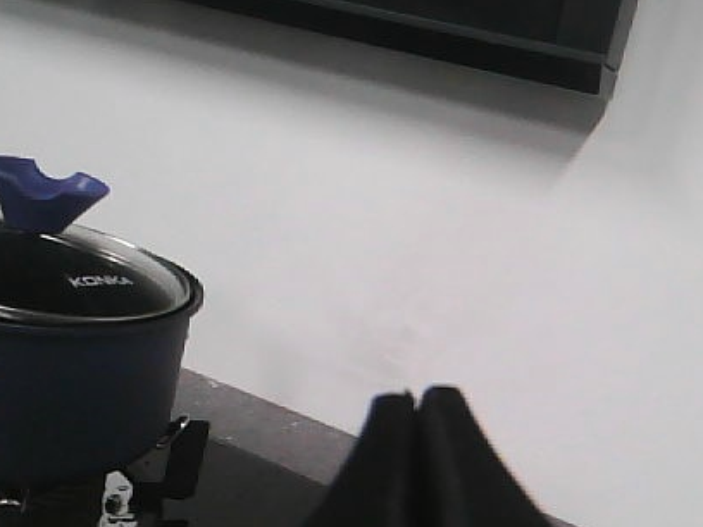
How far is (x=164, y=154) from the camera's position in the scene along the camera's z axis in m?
0.754

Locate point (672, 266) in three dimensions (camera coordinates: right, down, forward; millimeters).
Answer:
(223, 2, 571)

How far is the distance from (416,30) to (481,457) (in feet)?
1.678

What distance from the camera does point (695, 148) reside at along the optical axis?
0.555m

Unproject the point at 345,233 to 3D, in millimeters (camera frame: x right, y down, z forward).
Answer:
(-5, -24, 684)

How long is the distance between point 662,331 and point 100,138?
0.514 m

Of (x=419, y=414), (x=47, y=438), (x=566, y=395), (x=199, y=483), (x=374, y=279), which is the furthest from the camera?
(x=374, y=279)

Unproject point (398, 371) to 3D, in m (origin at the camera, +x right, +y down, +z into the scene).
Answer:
(0.038, 0.086, 0.678)

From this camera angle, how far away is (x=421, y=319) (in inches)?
26.12

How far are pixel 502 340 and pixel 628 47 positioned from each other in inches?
9.14

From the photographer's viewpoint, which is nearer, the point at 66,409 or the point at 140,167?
the point at 66,409

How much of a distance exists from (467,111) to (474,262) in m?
0.115

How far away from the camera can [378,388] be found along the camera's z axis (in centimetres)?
68.8

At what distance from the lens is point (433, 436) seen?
0.315ft

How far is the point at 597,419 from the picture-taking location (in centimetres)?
60.8

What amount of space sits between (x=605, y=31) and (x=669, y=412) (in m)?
0.268

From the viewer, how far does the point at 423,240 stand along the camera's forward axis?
2.148 feet

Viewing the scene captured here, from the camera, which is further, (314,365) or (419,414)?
(314,365)

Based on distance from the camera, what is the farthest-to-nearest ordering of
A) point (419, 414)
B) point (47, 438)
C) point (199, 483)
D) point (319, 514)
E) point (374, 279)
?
point (374, 279) > point (199, 483) > point (47, 438) > point (419, 414) > point (319, 514)

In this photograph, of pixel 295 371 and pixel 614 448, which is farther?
pixel 295 371

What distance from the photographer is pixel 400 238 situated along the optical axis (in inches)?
26.10

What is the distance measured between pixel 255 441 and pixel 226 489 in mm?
88

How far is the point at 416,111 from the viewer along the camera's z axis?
0.645 meters
